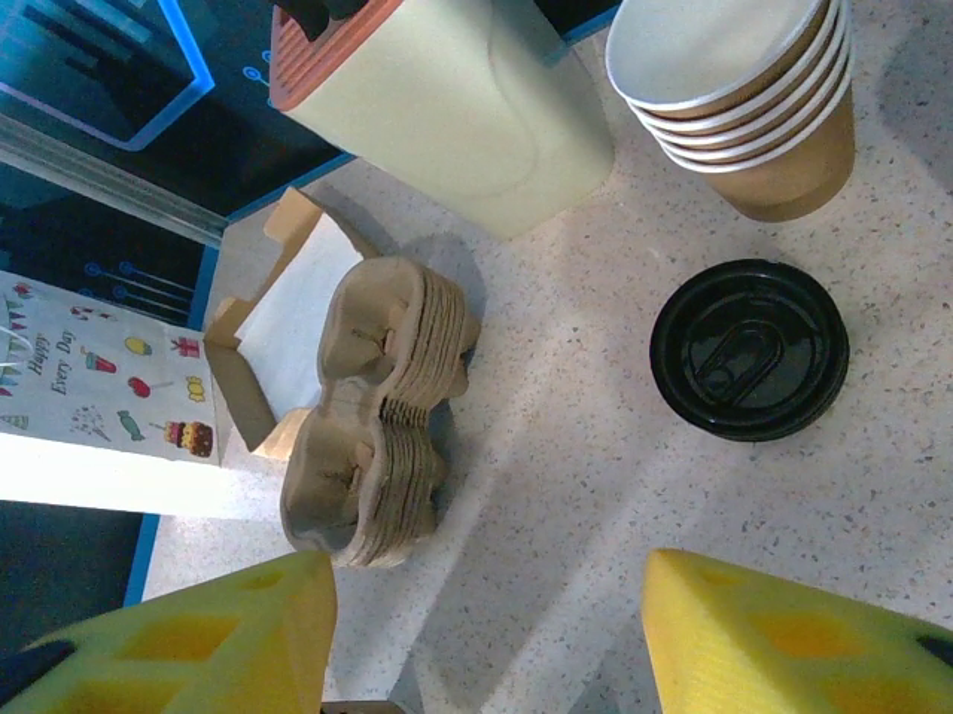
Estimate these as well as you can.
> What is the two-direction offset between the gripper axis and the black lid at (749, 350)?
137 mm right, 54 mm down
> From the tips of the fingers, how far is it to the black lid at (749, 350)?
Roughly 251 mm
